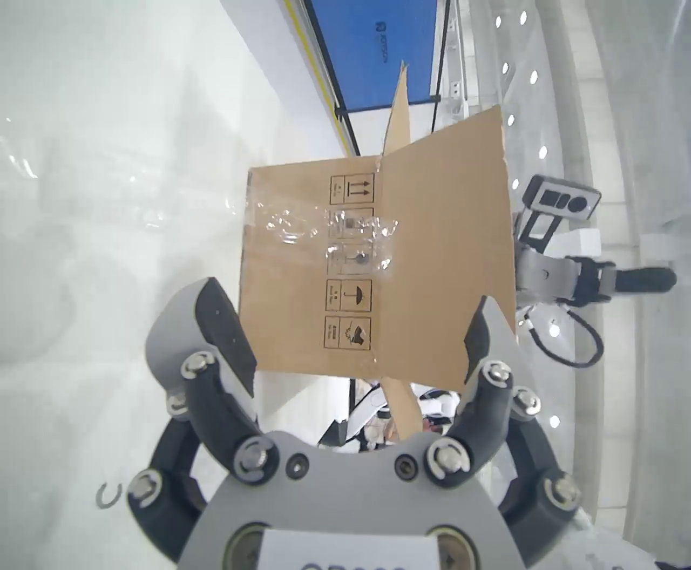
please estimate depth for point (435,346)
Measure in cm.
It's 22.0 cm away.
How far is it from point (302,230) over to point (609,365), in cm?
roughly 592.1 cm
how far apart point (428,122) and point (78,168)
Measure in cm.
Best guess: 378.4 cm.
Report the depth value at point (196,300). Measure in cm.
It's about 8.6 cm away.
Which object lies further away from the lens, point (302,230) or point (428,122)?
I think point (428,122).
